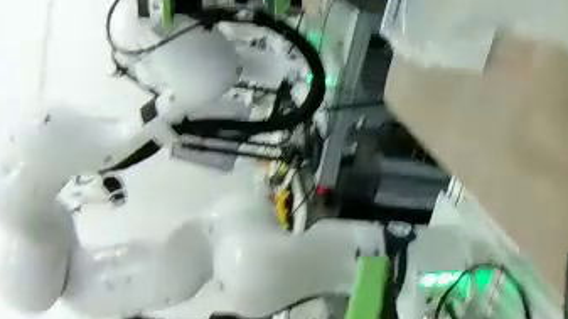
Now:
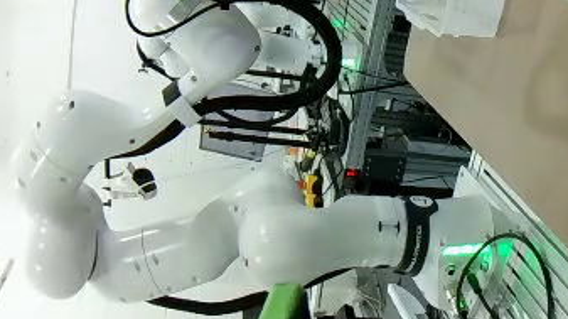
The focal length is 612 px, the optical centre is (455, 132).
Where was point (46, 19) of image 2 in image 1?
[21, 18]
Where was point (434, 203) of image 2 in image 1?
[412, 231]
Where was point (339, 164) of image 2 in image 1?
[311, 180]
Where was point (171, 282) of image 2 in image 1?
[143, 302]
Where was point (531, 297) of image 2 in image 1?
out of view
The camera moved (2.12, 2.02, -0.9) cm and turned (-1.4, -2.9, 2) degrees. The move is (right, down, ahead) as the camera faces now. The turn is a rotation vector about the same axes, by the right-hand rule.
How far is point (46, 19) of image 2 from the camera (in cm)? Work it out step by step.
Match in image 1: (21, 18)
Lens distortion: too large to triangulate
Depth: about 397.5 cm
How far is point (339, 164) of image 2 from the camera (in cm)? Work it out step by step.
Match in image 1: (311, 180)
Lens distortion: small
Without the rotation = (311, 180) rotated by (1.4, 2.9, -2) degrees = (345, 169)
Shift in x = 345 - 339 = 6 px, too small to triangulate
Depth: about 207.2 cm
